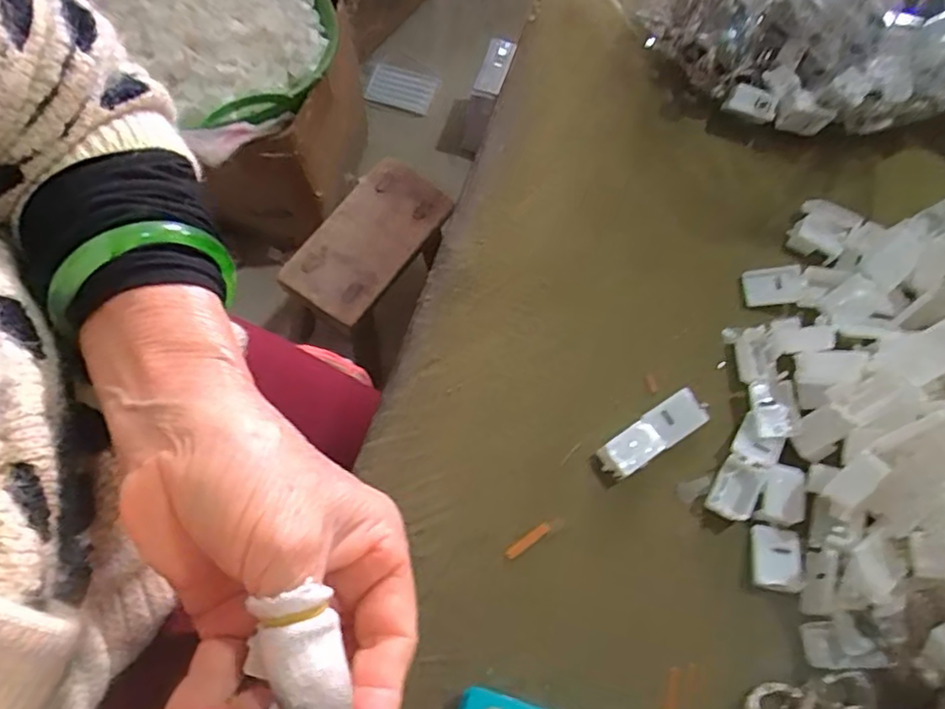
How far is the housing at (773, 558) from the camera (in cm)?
27.2
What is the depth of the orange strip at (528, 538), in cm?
26.9
